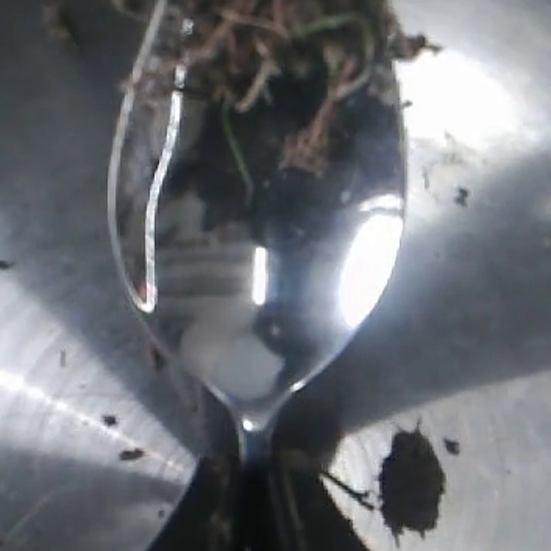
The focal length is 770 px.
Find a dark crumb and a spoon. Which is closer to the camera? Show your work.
Dark crumb: at (411, 476), depth ~ 13.1 cm
Spoon: at (255, 264), depth ~ 10.6 cm
Compare the depths: 10.6 < 13.1
Closer: spoon
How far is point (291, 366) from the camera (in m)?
0.111
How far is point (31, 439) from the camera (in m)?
0.128
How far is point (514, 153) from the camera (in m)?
0.119
